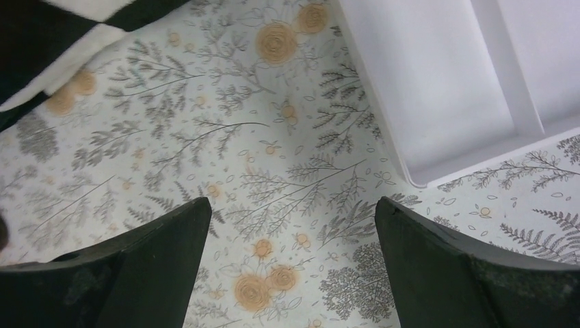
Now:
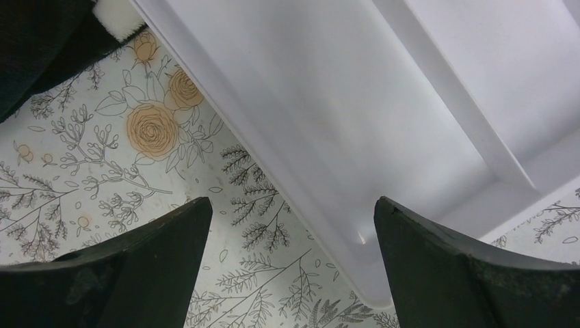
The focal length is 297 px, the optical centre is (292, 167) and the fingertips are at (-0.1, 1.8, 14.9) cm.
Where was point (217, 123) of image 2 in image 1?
[326, 49]
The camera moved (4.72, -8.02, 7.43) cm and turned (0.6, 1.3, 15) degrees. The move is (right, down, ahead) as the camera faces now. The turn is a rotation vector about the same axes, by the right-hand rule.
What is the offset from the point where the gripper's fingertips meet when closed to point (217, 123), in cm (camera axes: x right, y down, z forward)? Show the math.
In image 1: (326, 49)
Lens distortion: small
Corrected for the turn = (326, 49) rotated by (-0.6, -1.3, -15) degrees = (288, 49)
Shift in y = 49 - 123 = -74 px
Pixels from centre = 49 - 167 = -118 px
Depth = (focal length · move down - pixels from centre · move ahead) / shift = (297 · (-8.02) - (-118) · 7.43) / (-74) = (-2381.94 - (-876.74)) / (-74) = -1505.2 / (-74) = 20.3 cm
Right of the camera = (x - centre x) · depth / focal length = (217 - 292) · 20.3 / 297 = -5.1 cm
Down from the camera = (y - centre y) · depth / focal length = (123 - 167) · 20.3 / 297 = -3.0 cm
Offset = (right, down, depth) - fingertips = (-5.1, -3.0, 20.3) - (-0.1, 1.8, 14.9) = (-5.0, -4.8, 5.4) cm
Between the fingers? no
